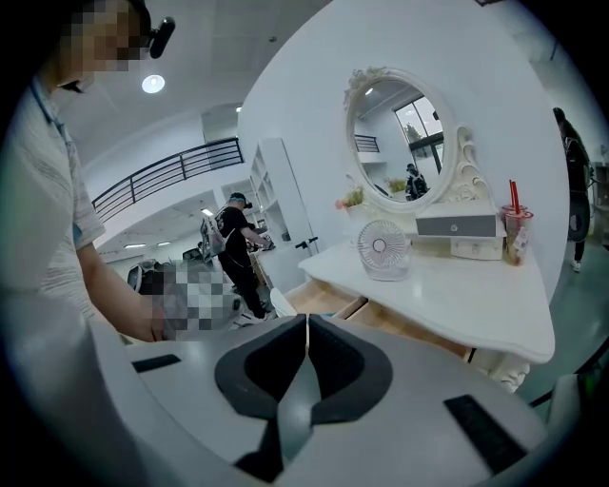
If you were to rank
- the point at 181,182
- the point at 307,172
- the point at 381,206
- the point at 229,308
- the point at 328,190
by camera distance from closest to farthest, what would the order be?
the point at 229,308, the point at 381,206, the point at 328,190, the point at 307,172, the point at 181,182

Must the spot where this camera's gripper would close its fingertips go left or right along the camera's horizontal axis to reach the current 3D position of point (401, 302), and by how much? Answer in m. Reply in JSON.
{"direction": "right", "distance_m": 0.242}

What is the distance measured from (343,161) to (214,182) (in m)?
3.449

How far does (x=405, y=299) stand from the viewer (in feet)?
1.022

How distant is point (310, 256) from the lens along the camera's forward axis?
1.430 meters

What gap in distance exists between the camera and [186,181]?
2.749 metres

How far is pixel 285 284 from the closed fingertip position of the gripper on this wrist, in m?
1.376

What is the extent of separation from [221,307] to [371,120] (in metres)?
0.923

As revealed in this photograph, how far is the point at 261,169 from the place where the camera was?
147.1cm

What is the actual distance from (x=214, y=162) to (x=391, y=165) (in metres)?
4.057

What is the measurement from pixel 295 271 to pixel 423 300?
1.222 metres

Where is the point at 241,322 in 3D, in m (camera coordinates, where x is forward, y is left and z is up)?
(0.183, 0.095, -0.114)

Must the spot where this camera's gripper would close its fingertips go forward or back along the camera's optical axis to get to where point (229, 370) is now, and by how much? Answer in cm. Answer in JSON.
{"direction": "back", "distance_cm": 6.2}

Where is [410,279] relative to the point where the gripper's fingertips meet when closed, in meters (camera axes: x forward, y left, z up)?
(0.265, -0.318, -0.052)

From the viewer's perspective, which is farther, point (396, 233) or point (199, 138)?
point (199, 138)

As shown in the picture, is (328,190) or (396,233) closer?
(396,233)

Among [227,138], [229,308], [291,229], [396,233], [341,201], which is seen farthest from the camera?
[227,138]

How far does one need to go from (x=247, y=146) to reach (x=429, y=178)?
10.507 feet

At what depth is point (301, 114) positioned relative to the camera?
93.2 cm

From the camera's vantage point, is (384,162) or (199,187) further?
(199,187)

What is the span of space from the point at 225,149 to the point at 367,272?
14.383 ft

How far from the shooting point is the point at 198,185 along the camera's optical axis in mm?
2859

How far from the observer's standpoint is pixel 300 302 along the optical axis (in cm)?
68.7

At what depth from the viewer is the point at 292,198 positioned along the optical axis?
4.649 ft

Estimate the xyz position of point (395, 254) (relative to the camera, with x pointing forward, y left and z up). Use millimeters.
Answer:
(367, -249, -28)

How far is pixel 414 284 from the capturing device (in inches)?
13.51

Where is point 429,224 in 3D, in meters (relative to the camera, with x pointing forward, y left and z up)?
(0.369, -0.385, 0.061)
